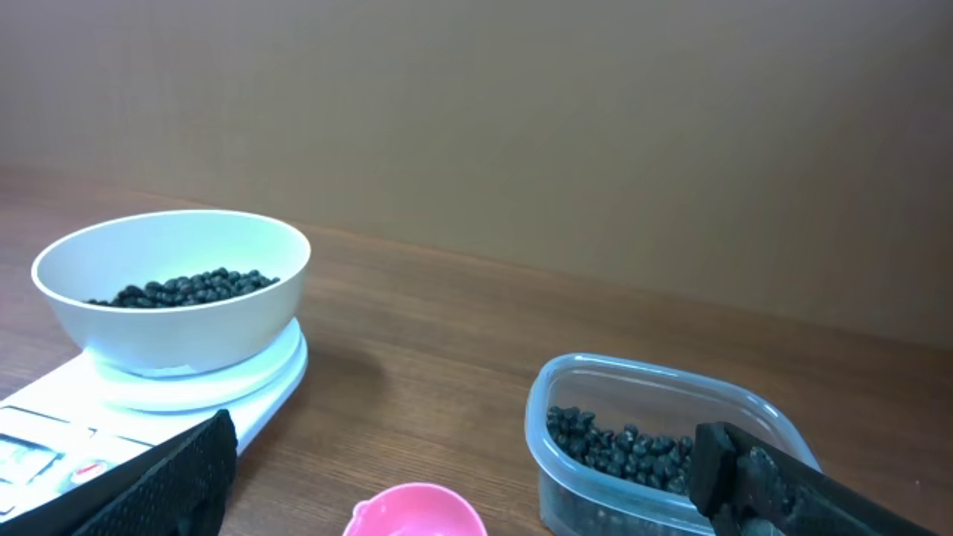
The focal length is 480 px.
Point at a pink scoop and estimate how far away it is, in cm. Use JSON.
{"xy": [414, 508], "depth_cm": 25.3}
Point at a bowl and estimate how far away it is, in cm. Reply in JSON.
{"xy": [157, 246], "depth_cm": 39.0}
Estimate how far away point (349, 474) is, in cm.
31.1
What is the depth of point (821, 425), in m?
0.412
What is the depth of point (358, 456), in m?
0.325
